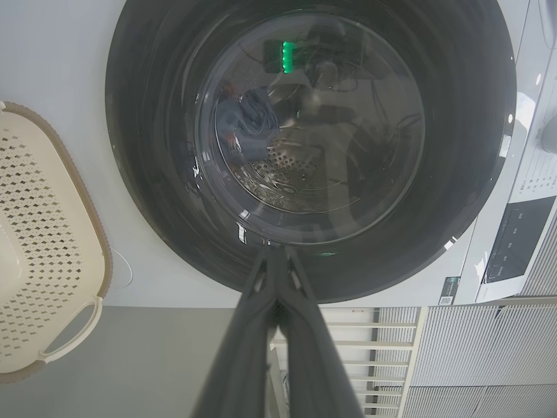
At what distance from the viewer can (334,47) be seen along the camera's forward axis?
1.100 ft

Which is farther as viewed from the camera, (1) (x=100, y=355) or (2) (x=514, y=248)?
(1) (x=100, y=355)

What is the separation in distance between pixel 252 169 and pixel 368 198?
0.172 meters

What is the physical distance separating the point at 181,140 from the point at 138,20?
5.21 inches

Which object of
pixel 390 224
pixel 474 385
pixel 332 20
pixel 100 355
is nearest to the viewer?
pixel 332 20

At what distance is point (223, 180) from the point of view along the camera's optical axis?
0.428 meters

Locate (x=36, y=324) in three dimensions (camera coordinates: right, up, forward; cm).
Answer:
(-33.0, -15.8, 37.5)

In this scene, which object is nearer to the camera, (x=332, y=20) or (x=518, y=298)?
(x=332, y=20)

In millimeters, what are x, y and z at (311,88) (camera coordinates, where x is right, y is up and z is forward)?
(42, 149, 358)

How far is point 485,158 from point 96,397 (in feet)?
2.627

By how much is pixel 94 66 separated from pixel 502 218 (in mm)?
584

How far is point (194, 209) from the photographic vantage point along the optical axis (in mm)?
411

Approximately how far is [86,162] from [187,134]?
169 millimetres

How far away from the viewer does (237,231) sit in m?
0.436

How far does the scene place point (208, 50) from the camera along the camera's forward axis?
0.329 m

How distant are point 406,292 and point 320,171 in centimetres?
26.3

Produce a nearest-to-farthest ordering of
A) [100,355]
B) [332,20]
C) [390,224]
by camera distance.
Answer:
[332,20], [390,224], [100,355]

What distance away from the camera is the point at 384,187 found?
1.283 ft

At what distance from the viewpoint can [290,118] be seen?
1.234 feet

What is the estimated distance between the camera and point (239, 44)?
0.336 m

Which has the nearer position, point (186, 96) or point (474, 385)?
point (186, 96)

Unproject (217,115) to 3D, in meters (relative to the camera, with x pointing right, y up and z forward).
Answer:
(-0.079, 0.123, 0.380)

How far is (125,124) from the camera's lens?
0.352 meters
